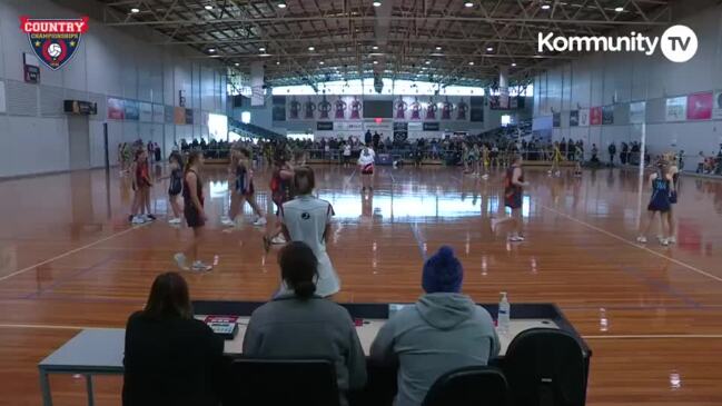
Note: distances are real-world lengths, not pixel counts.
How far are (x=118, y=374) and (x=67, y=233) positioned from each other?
8731mm

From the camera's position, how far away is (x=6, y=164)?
21859 millimetres

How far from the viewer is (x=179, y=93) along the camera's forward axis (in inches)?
1581

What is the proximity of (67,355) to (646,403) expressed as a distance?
3.52 metres

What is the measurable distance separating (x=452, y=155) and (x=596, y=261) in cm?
2832

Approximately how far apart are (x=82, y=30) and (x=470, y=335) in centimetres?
1946

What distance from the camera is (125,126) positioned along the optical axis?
31.7 metres

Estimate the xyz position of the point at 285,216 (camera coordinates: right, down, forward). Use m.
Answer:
(-0.61, 0.11, 4.95)

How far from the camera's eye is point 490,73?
55062mm

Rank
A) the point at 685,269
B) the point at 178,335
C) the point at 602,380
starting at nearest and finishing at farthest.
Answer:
the point at 178,335 → the point at 602,380 → the point at 685,269

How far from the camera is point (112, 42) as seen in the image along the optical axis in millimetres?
30047

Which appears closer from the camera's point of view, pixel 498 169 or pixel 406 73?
pixel 498 169

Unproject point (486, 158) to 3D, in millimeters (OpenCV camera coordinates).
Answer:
(6283, -2224, 30531)

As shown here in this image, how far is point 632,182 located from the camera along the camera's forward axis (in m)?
22.5

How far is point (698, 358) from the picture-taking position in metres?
4.82

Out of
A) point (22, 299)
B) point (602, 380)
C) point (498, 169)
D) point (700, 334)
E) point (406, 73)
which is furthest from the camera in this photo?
point (406, 73)

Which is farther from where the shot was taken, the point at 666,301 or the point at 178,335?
the point at 666,301

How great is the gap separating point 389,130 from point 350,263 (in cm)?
4096

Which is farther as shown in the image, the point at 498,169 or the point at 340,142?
the point at 340,142

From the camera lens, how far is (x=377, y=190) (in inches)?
741

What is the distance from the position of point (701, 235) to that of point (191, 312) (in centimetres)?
1042

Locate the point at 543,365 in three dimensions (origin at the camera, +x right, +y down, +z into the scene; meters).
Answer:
(0.80, 0.71, 2.69)

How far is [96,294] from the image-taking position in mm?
6703
